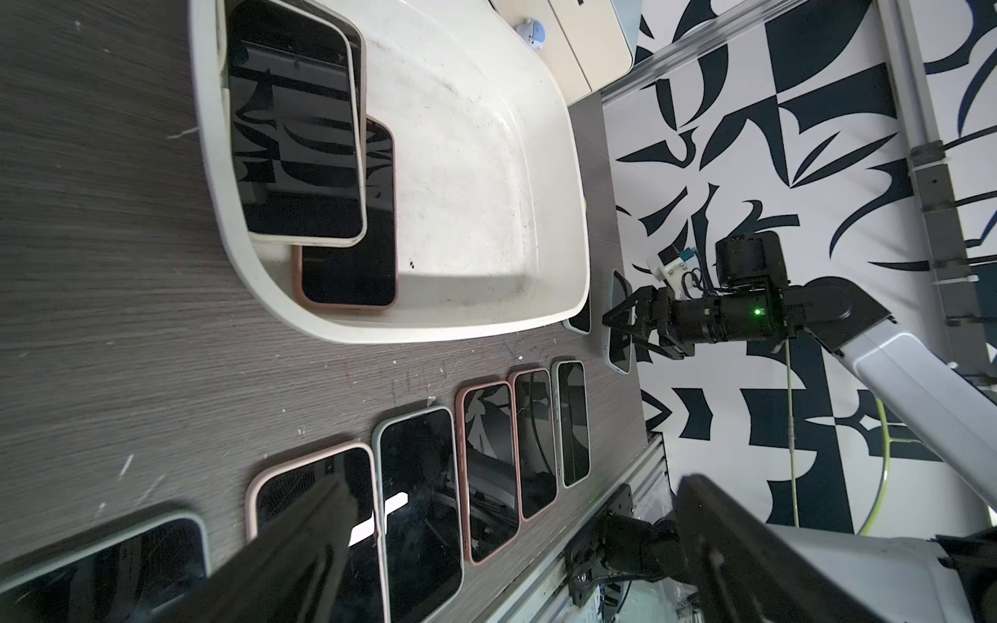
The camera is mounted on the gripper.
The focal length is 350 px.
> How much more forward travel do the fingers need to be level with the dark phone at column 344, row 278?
Roughly 7 in ahead of the tips.
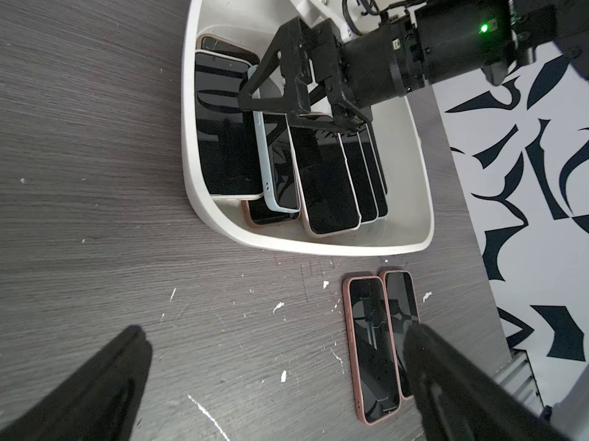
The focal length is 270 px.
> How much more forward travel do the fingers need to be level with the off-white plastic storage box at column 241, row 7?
Roughly 12 in ahead of the tips.
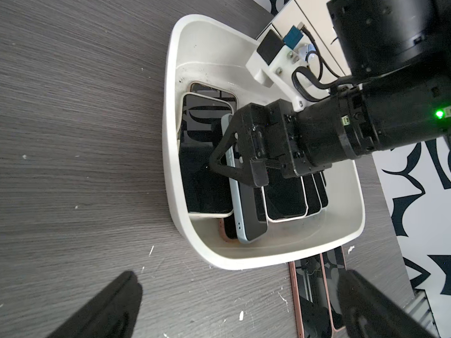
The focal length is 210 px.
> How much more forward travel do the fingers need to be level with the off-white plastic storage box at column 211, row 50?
Roughly 11 in ahead of the tips.
